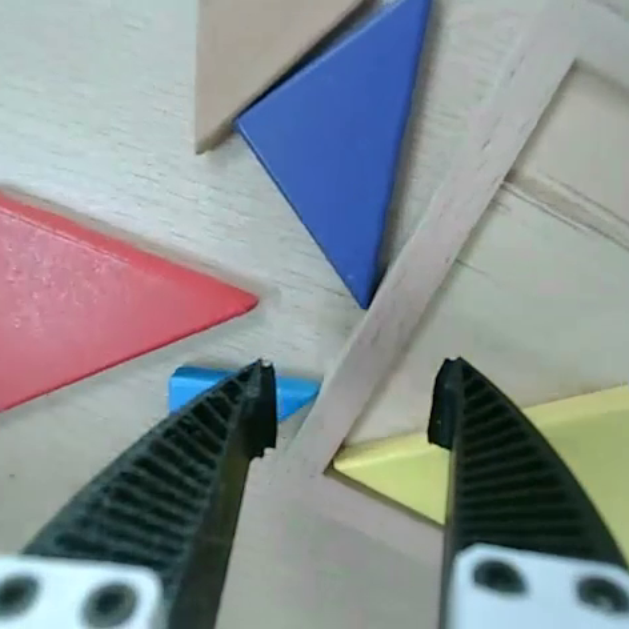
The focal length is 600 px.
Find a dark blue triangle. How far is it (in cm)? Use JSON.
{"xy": [344, 137], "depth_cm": 12.5}
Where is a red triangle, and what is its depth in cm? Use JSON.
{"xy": [59, 311], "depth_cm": 14.3}
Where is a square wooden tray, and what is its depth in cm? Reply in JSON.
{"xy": [457, 216], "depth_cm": 12.6}
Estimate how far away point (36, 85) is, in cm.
13.5
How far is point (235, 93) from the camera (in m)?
0.126
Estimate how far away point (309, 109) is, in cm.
12.4
